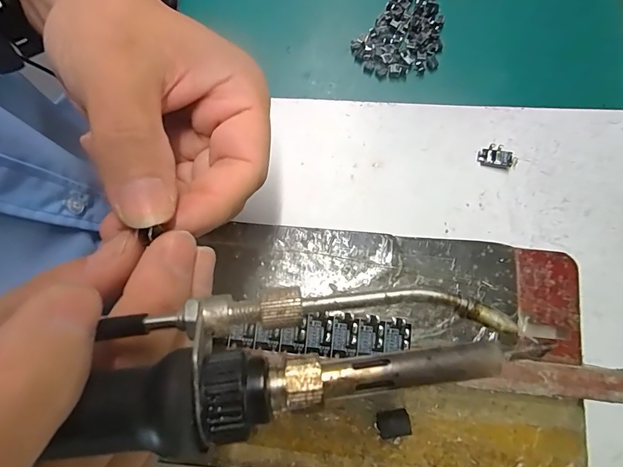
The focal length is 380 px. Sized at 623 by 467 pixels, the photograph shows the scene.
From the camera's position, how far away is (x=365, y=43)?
25.2cm

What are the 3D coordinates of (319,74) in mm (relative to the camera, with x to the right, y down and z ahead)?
(5, -106, 256)

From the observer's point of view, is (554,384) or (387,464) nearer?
(554,384)

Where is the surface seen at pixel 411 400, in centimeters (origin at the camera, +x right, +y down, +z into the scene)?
(5.1, 8.6, 19.8)

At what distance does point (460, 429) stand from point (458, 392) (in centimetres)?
1.8

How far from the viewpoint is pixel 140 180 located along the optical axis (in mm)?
117

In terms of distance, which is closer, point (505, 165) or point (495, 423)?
point (495, 423)

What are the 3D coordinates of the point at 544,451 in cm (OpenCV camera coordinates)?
(11.7, 11.0, 19.3)

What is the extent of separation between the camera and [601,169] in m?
0.233

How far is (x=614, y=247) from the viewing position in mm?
226

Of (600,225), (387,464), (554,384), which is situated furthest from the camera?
(600,225)

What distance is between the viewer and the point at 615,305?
0.219 metres

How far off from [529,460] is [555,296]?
0.277ft

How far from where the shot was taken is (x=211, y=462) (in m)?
0.193

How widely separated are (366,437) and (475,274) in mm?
103

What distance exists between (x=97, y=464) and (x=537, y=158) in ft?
0.859

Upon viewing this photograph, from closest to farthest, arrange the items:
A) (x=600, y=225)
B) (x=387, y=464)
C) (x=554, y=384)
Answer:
(x=554, y=384) → (x=387, y=464) → (x=600, y=225)

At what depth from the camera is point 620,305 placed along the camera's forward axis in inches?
8.60

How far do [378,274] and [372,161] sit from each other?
0.073 meters

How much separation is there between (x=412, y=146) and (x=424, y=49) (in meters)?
0.067

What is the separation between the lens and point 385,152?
241 millimetres

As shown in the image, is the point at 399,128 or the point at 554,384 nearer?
the point at 554,384

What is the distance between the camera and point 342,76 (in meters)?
0.255
